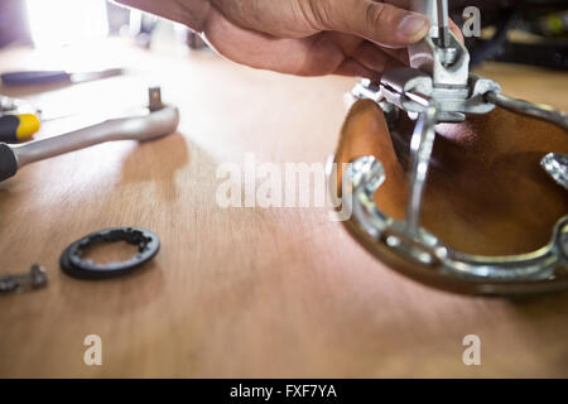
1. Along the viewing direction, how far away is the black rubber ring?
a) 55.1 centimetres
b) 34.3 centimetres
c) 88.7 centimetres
b
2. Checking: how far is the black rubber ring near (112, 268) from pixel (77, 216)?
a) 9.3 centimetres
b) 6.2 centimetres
b
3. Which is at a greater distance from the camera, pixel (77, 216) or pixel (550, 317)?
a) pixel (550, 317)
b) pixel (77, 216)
b
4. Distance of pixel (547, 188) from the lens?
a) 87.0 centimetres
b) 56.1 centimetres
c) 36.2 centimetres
c
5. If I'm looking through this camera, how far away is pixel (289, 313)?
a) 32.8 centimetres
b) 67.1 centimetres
a
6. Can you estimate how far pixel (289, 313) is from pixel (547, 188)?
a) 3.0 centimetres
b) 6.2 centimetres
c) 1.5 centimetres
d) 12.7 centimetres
d
